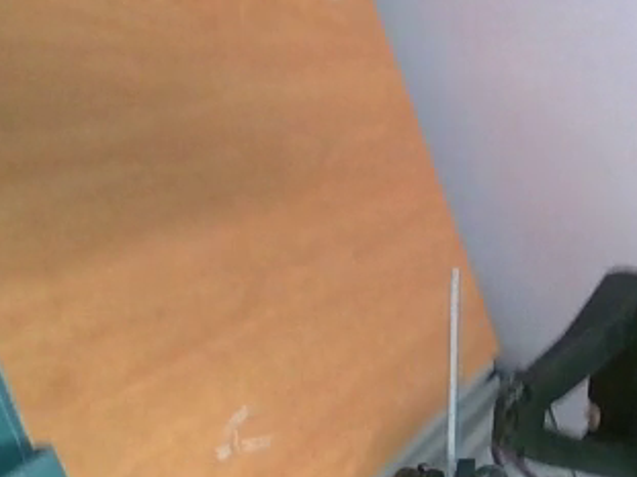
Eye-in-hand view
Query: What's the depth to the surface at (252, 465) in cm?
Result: 46.0
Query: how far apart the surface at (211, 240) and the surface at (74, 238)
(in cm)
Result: 9.4
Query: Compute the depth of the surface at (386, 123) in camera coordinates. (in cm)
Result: 71.0
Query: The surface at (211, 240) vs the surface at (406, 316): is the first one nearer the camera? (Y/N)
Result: Y.
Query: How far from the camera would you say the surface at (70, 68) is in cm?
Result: 44.1
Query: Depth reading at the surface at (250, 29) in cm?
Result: 58.3
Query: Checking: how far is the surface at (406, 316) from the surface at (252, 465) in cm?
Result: 22.1
